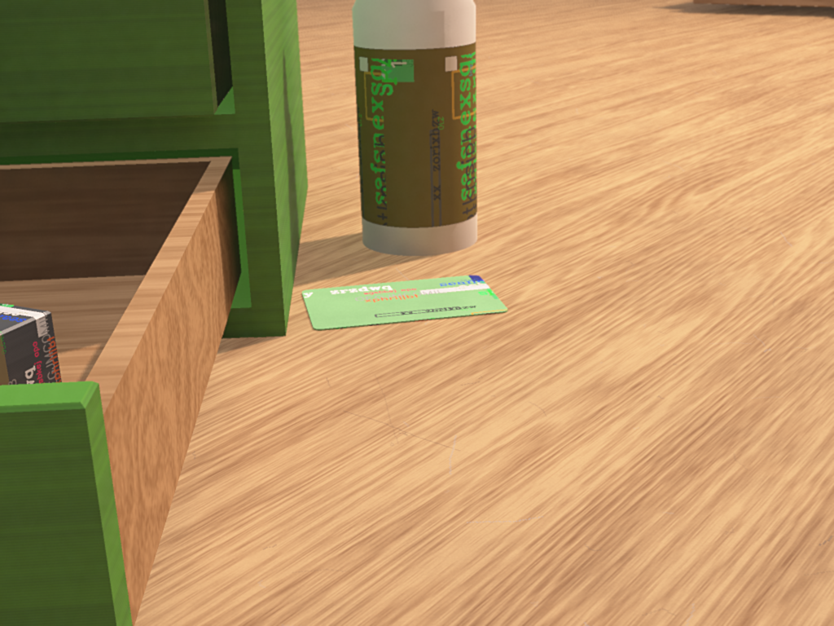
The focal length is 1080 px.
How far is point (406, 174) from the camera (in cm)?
54.1
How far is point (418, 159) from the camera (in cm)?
53.8
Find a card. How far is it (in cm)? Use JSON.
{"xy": [401, 302], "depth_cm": 48.6}
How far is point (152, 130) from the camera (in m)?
0.420
